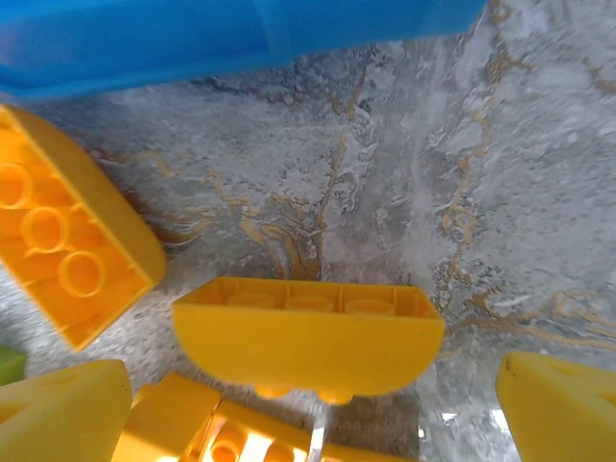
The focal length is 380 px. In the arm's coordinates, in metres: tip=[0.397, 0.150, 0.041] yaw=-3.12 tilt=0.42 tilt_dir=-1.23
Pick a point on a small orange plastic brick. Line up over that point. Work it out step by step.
Small orange plastic brick: at (341, 341)
Where the gripper would land: (313, 373)
Error right in the picture ≈ 0.007 m
Error up in the picture ≈ 0.011 m
Picture right, in the arm's axes = (cos(yaw), sin(yaw)) = (cos(-3.12), sin(-3.12)) = (-1.000, -0.022)
Picture up, in the arm's axes = (-sin(yaw), cos(yaw)) = (0.022, -1.000)
Move = error right * picture right + error up * picture up = 0.007 * (-1.000, -0.022) + 0.011 * (0.022, -1.000) = (-0.007, -0.011) m
Target = tip + move = (0.397, 0.150) + (-0.007, -0.011) = (0.390, 0.139) m
Length of the move = sqrt((-0.007)^2 + (-0.011)^2) = 0.013 m
Already lined up (within 0.02 m)? 0.013 < 0.02, so yes
